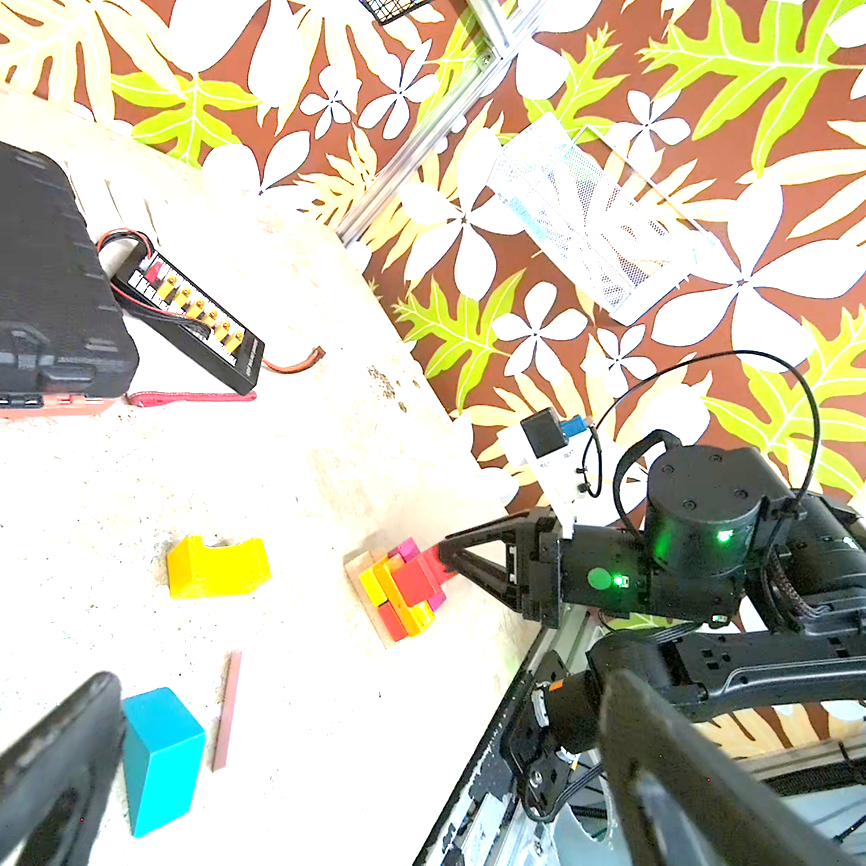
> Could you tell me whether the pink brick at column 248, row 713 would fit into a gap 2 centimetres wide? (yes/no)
No
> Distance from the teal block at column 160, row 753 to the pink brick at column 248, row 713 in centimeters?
6.2 centimetres
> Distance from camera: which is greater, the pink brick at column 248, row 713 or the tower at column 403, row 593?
The tower
